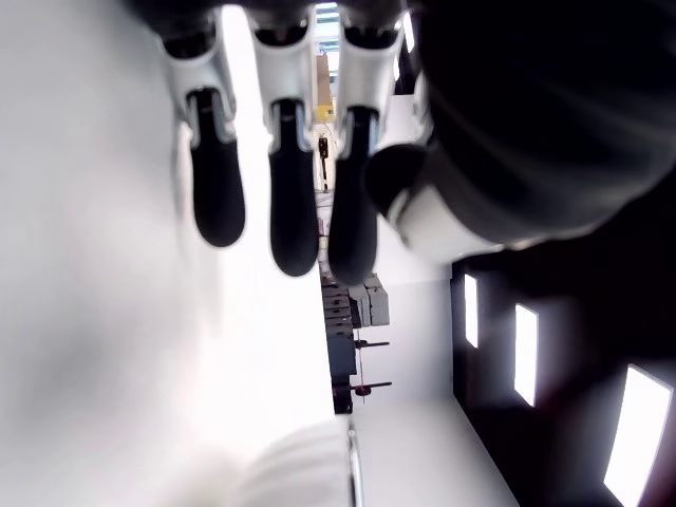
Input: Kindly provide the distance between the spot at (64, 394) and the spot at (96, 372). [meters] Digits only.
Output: 0.010
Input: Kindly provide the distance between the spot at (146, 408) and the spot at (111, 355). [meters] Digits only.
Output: 0.016
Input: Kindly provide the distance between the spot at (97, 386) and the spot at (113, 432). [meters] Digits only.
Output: 0.009
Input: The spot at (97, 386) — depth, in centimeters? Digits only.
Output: 5.8
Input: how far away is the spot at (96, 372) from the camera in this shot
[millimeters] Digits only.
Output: 59
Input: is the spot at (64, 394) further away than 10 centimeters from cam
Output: no
